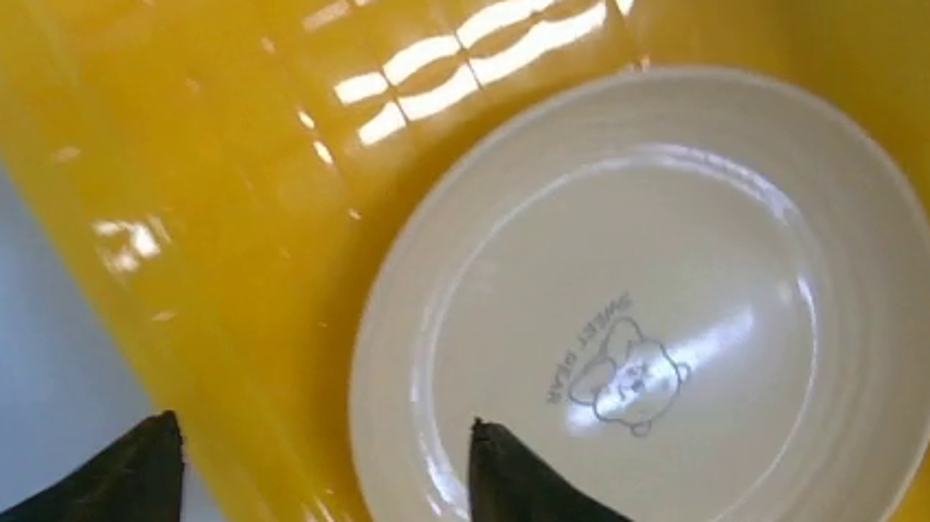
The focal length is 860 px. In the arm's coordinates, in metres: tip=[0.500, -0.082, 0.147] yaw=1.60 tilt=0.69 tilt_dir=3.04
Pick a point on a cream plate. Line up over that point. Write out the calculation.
Cream plate: at (676, 277)
Where the gripper would land: (305, 312)
Offset right in the picture ≈ 0.115 m
Offset up in the picture ≈ 0.012 m
Picture right, in the arm's axes = (cos(yaw), sin(yaw)) = (cos(1.60), sin(1.60)) = (-0.029, 1.000)
Picture up, in the arm's axes = (-sin(yaw), cos(yaw)) = (-1.000, -0.029)
Move = offset right * picture right + offset up * picture up = 0.115 * (-0.029, 1.000) + 0.012 * (-1.000, -0.029) = (-0.015, 0.115) m
New position = tip + move = (0.500, -0.082) + (-0.015, 0.115) = (0.485, 0.033) m
Length of the move = sqrt((-0.015)^2 + 0.115^2) = 0.116 m
Lined up before moving (within 0.02 m)? 0.116 >= 0.02, so no
